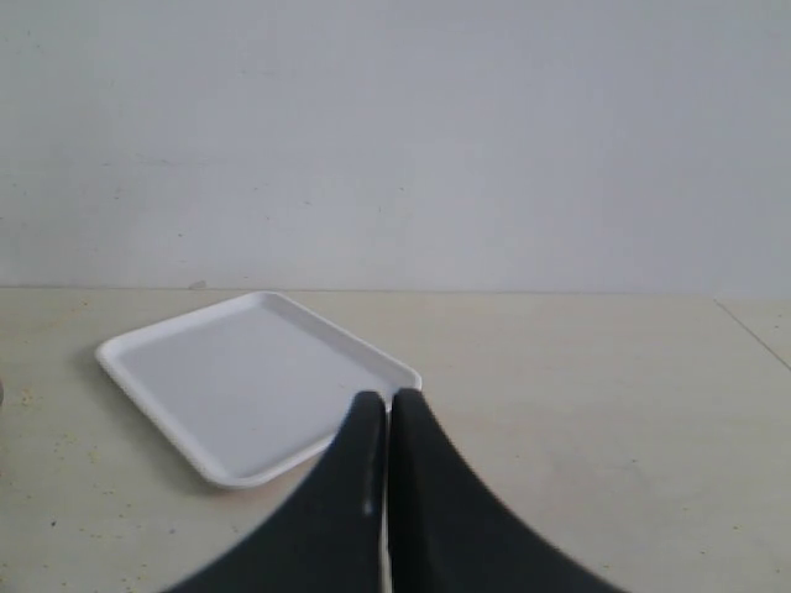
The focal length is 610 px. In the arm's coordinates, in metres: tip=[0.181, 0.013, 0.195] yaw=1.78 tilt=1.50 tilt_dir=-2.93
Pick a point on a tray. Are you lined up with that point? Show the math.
Tray: pixel (247, 388)
Spot straight below the gripper: below the picture
Gap right in the picture ≈ -0.124 m
Gap up in the picture ≈ 0.337 m
Picture right, in the arm's axes = (cos(yaw), sin(yaw)) = (cos(1.78), sin(1.78)) = (-0.208, 0.978)
Picture up, in the arm's axes = (-sin(yaw), cos(yaw)) = (-0.978, -0.208)
Move = gap right × picture right + gap up × picture up = -0.124 × (-0.208, 0.978) + 0.337 × (-0.978, -0.208) = (-0.304, -0.191) m
New position = tip + move = (0.181, 0.013) + (-0.304, -0.191) = (-0.123, -0.178) m
Length of the move = √((-0.304)² + (-0.191)²) = 0.359 m
Lined up (within 0.02 m)? 0.359 ≥ 0.02, so no
